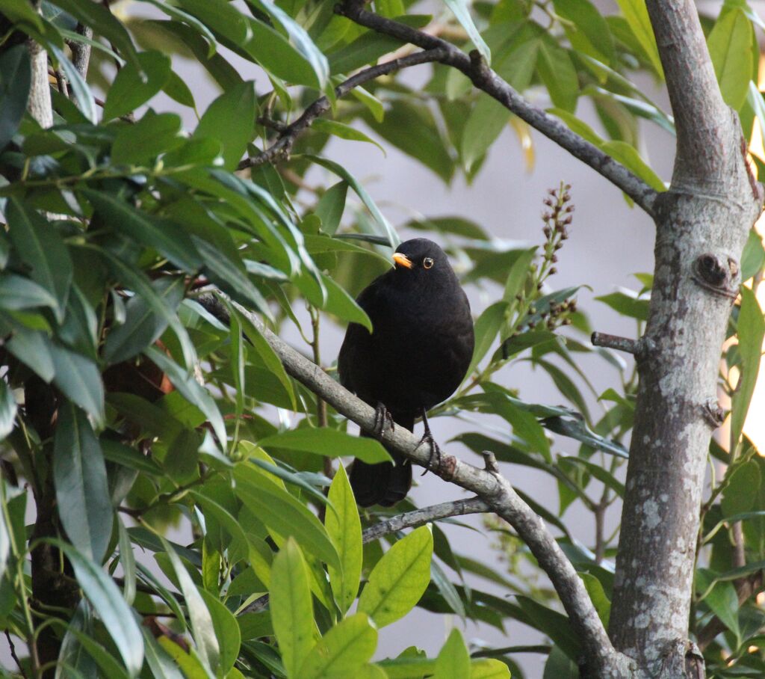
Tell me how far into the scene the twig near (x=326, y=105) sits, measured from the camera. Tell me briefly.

The depth is 37.7 inches.

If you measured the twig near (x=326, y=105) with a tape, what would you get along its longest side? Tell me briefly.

I make the twig near (x=326, y=105) about 6.4 inches.

